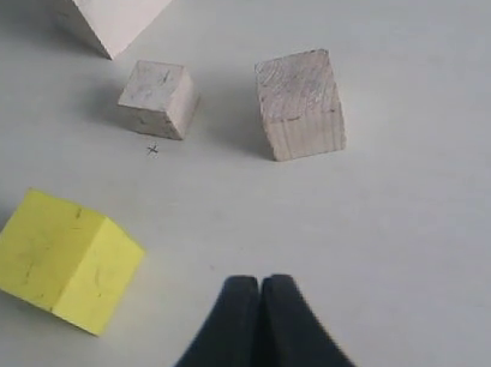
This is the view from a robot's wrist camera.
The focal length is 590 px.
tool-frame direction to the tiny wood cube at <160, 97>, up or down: down
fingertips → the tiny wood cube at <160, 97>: 29.8 cm
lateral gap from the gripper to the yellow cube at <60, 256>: 10.8 cm to the left
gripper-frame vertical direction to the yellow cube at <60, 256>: down
